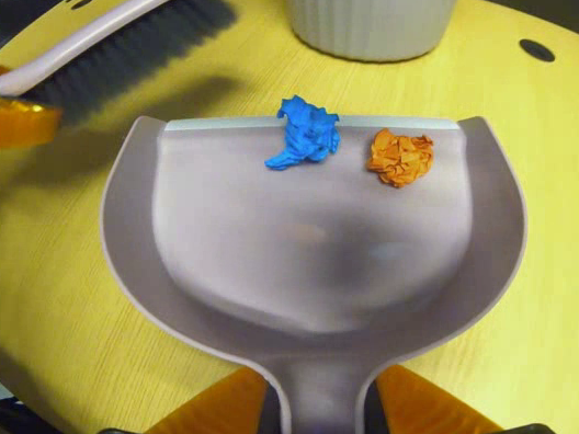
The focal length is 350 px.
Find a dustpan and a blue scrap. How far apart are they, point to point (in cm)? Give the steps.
Dustpan: at (314, 271), depth ≈ 17.7 cm
Blue scrap: at (314, 139), depth ≈ 19.3 cm
Offset across the image ≈ 8.0 cm
Depth offset = 19.3 − 17.7 = 1.6 cm
Total distance = √(offset across the image² + depth offset²) = √(8.0² + 1.6²) = 8.2 cm
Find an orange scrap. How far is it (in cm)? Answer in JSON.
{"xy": [401, 156], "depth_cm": 19.0}
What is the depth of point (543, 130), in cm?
29.5
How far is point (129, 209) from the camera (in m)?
0.16
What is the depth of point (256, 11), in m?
0.42
